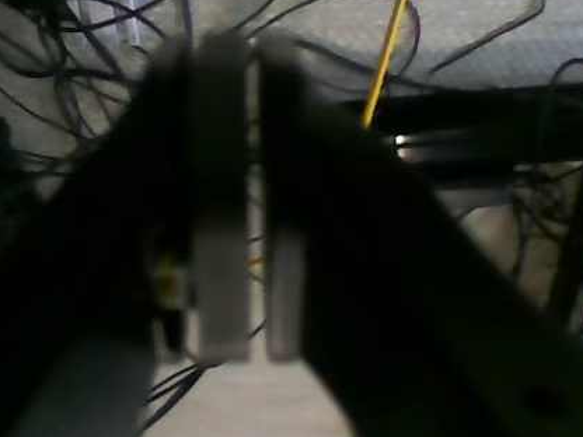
- Need depth of the surface at (534, 112) from the camera. Tell me briefly.
- The surface at (534, 112) sits about 82.0 cm away.
- How far would I have to move to get from the surface at (37, 193) to the surface at (534, 112) in a straight line? Tell me briefly.
- It's about 56.3 cm.
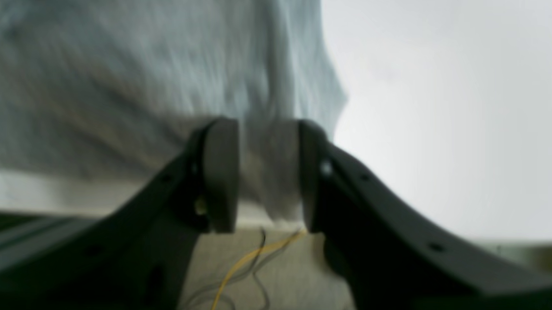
- Need depth of the surface at (405, 8) from the camera. Tell me briefly.
- The surface at (405, 8) sits about 14.9 cm away.
- How far would I have to move to get from the surface at (363, 149) to the surface at (199, 295) in a straight line? Tell me briefly.
- It's about 95.1 cm.
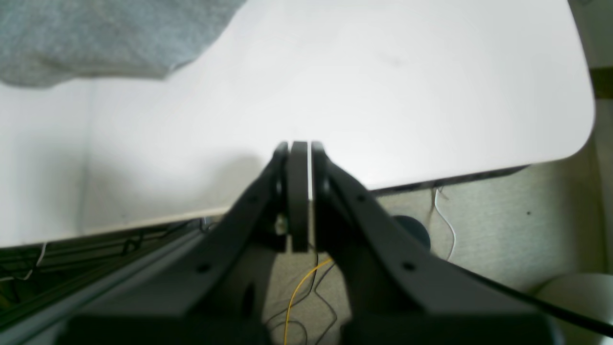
- Need depth of the surface at (143, 165) from the camera. Tell me briefly.
- The surface at (143, 165) sits about 16.3 cm away.
- How far would I have to move to get from the surface at (407, 195) to the surface at (273, 35) in a straight line? Tell me briefly.
- It's about 94.5 cm.
